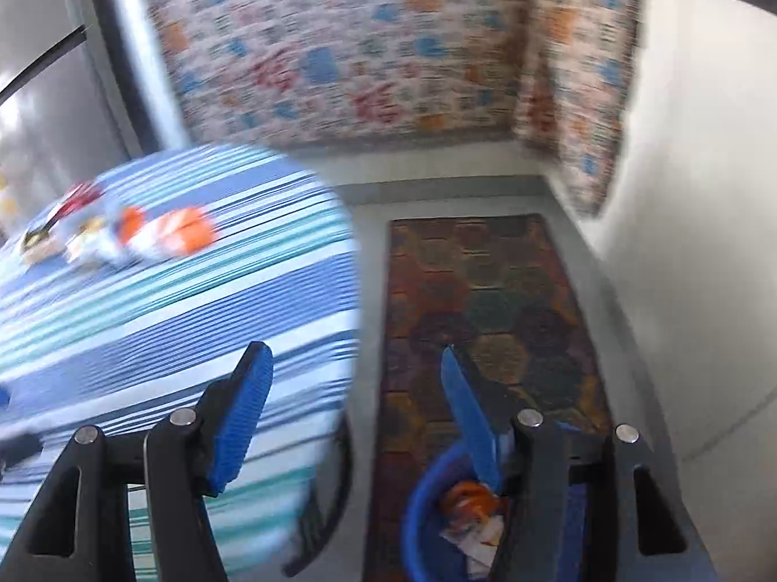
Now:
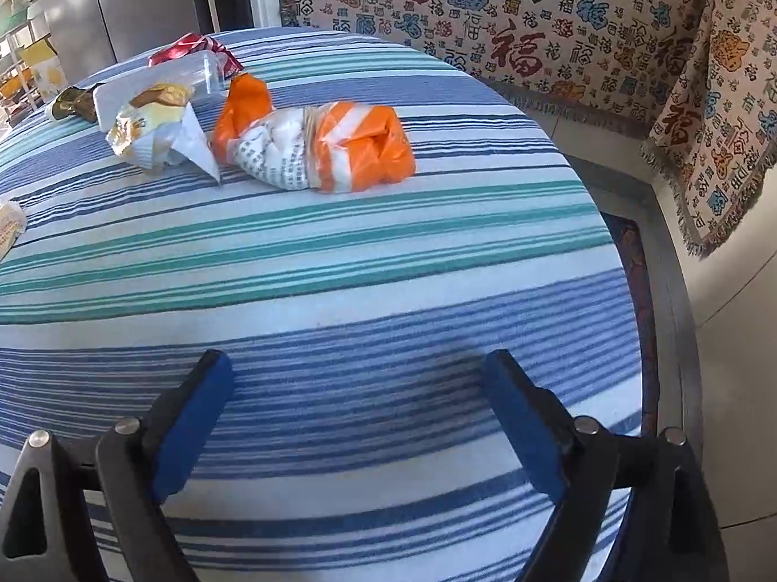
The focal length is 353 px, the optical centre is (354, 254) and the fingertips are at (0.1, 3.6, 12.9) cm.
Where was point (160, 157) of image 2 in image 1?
[89, 260]
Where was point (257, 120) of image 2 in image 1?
[136, 231]
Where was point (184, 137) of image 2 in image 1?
[102, 248]
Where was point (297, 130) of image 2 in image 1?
[153, 232]
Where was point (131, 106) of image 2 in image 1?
[71, 236]
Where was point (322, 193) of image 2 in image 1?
[171, 261]
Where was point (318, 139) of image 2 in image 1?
[160, 235]
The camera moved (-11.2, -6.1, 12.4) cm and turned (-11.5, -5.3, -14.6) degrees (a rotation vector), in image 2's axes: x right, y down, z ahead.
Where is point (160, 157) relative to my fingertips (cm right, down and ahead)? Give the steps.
Match in image 1: (89, 260)
Lens distortion: too large to triangulate
Estimated depth ≈ 14.0 cm
Right of the camera ≈ -8.9 cm
Down from the camera ≈ -4.5 cm
Offset = (right, down, depth) − fingertips = (-8.9, -4.5, 14.0) − (0.1, 3.6, 12.9) = (-9.0, -8.1, 1.1) cm
Between the fingers? no
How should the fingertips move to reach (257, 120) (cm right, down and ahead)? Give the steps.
Match in image 1: (136, 231)
Lens distortion: too large to triangulate
Estimated depth ≈ 16.9 cm
Right of the camera ≈ -5.0 cm
Down from the camera ≈ -7.0 cm
Offset = (right, down, depth) − fingertips = (-5.0, -7.0, 16.9) − (0.1, 3.6, 12.9) = (-5.1, -10.6, 4.0) cm
Between the fingers? no
